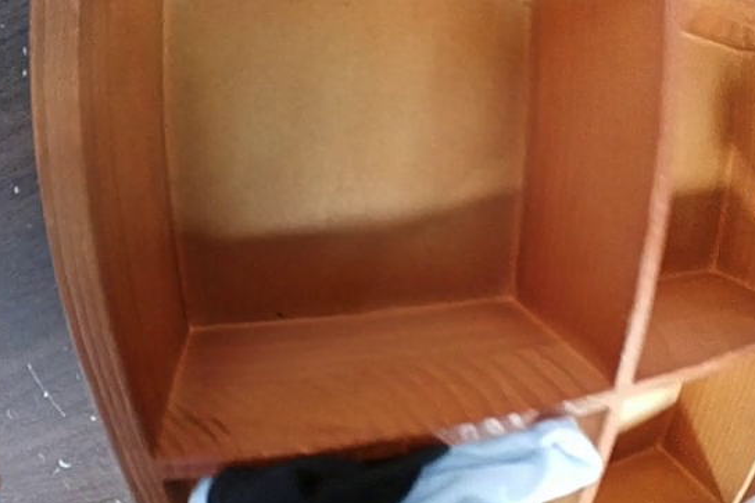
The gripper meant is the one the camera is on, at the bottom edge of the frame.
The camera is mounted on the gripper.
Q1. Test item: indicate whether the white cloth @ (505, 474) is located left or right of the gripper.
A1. right

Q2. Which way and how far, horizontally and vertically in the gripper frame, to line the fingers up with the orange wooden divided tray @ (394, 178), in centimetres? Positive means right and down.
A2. (-0.3, -5.9)

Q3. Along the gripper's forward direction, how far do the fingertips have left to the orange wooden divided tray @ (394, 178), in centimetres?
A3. 4.1

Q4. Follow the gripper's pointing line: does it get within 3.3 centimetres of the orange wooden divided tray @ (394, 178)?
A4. No

